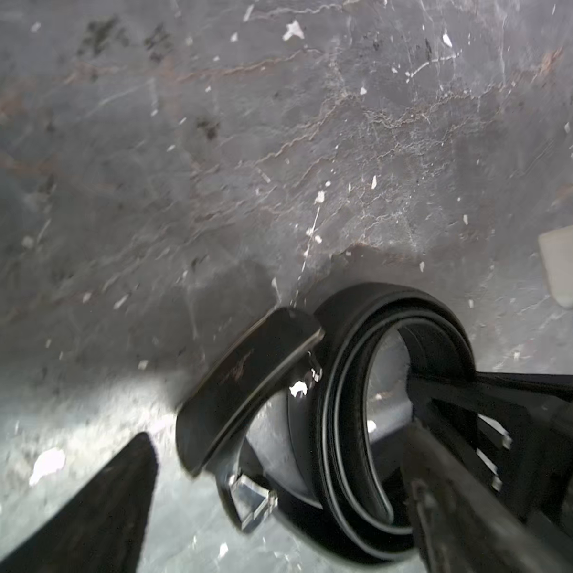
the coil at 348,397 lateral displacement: 3 cm to the right
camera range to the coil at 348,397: 14 cm
